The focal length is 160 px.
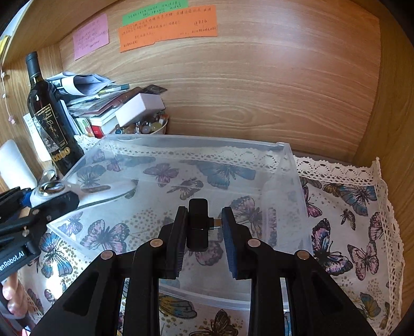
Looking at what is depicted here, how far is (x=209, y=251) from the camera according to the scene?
152mm

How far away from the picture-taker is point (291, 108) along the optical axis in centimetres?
24.9

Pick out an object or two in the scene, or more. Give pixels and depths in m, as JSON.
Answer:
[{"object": "small black plug-in adapter", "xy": [198, 225], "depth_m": 0.112}]

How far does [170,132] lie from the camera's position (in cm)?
34.5

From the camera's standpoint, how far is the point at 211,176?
236mm

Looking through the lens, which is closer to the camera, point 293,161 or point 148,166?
point 293,161

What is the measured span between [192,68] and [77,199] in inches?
10.37

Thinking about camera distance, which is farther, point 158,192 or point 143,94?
point 143,94

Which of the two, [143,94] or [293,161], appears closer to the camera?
[293,161]

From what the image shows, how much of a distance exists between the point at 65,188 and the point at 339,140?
427 mm

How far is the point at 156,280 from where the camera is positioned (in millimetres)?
53

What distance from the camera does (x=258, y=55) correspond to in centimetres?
20.9

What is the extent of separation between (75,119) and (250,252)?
0.35 meters

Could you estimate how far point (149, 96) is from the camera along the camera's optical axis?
0.870ft

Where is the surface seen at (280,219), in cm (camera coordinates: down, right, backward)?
(6.1, 8.8, -17.4)

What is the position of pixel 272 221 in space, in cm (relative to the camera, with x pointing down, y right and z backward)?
(6.2, 7.7, -17.4)

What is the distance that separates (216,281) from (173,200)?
0.376 feet

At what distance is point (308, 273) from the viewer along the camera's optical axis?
0.158 ft
